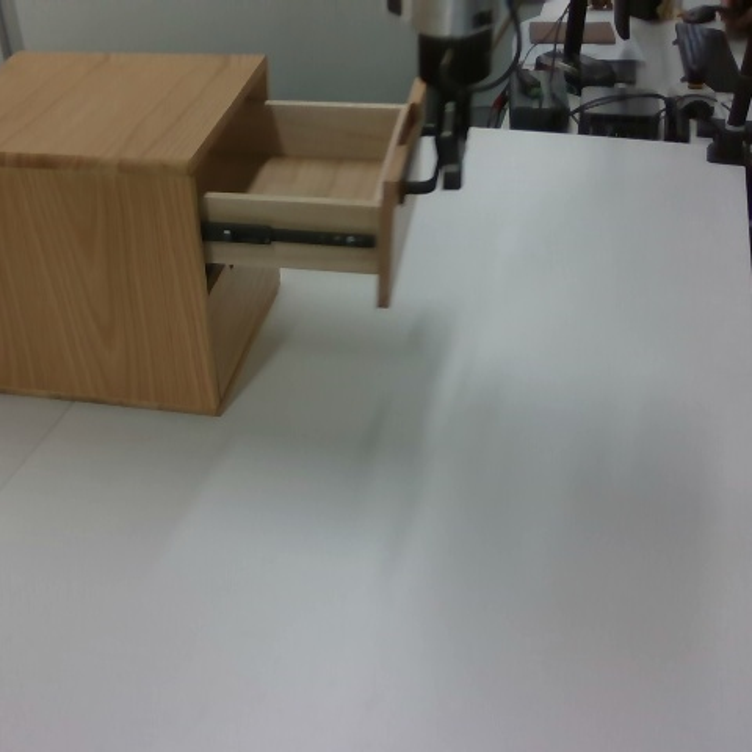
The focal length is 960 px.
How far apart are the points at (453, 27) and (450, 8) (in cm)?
1.9
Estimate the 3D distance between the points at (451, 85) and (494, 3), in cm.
8.5
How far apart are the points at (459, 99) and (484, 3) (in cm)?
9.7
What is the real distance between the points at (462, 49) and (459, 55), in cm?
0.7
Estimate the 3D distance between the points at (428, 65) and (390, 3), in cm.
8.4
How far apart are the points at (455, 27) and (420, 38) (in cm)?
5.1
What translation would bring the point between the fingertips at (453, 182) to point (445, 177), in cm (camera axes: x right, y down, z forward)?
-1.1, -0.4, -0.9
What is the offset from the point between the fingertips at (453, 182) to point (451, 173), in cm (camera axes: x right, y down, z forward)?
-0.6, -0.6, -2.2
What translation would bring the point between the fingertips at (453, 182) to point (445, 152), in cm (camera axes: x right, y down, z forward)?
-2.0, -2.2, -5.3
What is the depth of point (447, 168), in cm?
106.3
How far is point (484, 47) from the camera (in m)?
0.968
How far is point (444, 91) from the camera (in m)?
0.986
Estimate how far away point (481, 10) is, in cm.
93.2
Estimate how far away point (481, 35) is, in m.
0.965
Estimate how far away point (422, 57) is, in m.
0.985
